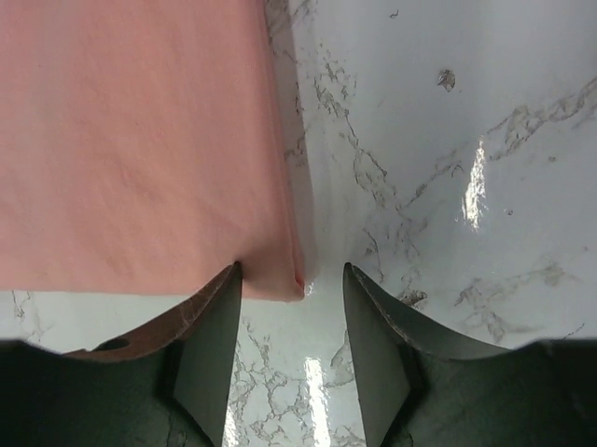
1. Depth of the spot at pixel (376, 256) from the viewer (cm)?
I'd estimate 14.6 cm.
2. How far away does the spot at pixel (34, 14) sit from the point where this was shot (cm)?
I'd estimate 14.4 cm.
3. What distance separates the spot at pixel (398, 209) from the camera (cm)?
About 13.7 cm.
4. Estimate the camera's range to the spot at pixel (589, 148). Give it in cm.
It's about 11.2 cm away.
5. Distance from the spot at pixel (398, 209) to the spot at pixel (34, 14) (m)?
roughly 0.163 m
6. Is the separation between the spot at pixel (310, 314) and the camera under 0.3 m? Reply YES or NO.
YES
